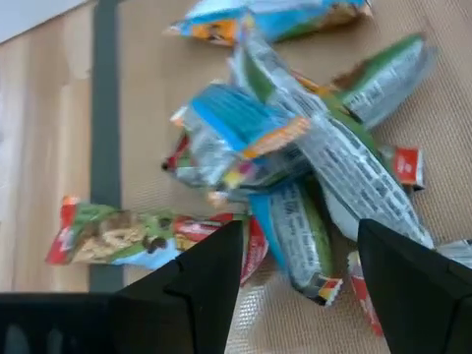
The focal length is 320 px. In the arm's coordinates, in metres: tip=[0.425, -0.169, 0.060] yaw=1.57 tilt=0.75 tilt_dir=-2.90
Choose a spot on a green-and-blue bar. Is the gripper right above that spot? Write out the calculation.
Green-and-blue bar: pixel (295, 236)
Spot straight below the gripper: (313, 249)
Offset right in the image: about -0.007 m
Offset up in the image: about 0.006 m
Image right, in the arm's axes = (cos(yaw), sin(yaw)) = (cos(1.57), sin(1.57)) = (0.001, 1.000)
Image up, in the arm's axes = (-sin(yaw), cos(yaw)) = (-1.000, 0.001)
Move = offset right * image right + offset up * image up = -0.007 * (0.001, 1.000) + 0.006 * (-1.000, 0.001) = (-0.006, -0.007) m
Target = tip + move = (0.425, -0.169) + (-0.006, -0.007) = (0.419, -0.176) m
Distance to move = sqrt((-0.006)^2 + (-0.007)^2) = 0.009 m
Lined up (within 0.02 m)? 0.009 < 0.02, so yes
